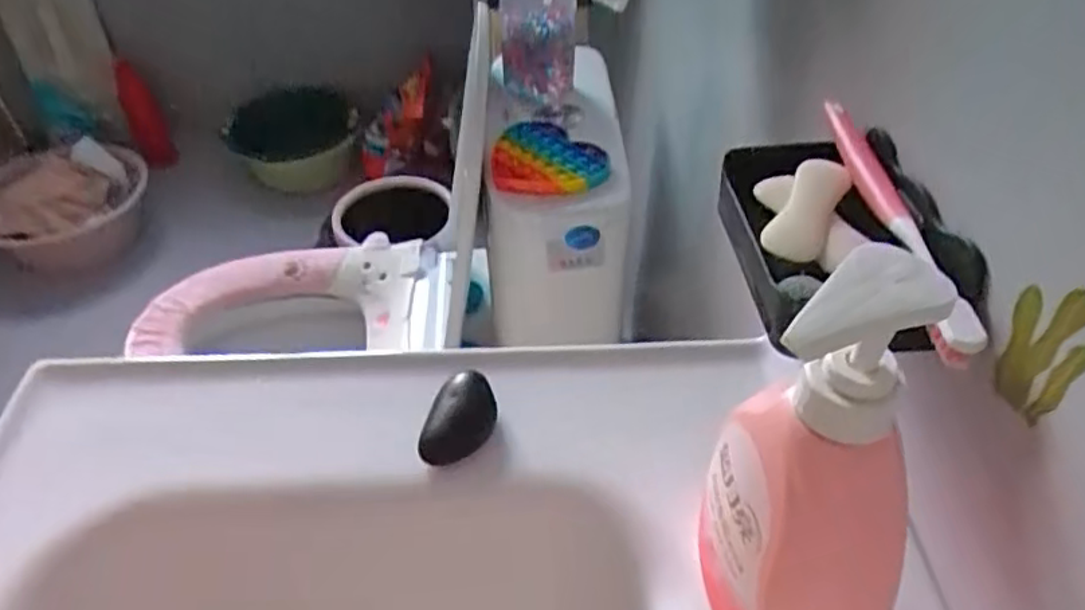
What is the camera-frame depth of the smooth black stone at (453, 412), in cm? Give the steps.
Opposite edges: (478, 371), (438, 467)
Actual size across the view ≈ 6.1 cm
Apparent size = √((478 - 438)² + (467 - 371)²) = 104 px
Focal length ≈ 750 px
Depth = focal length · actual size / apparent size = 750 · 6.1 / 104 = 44.0 cm
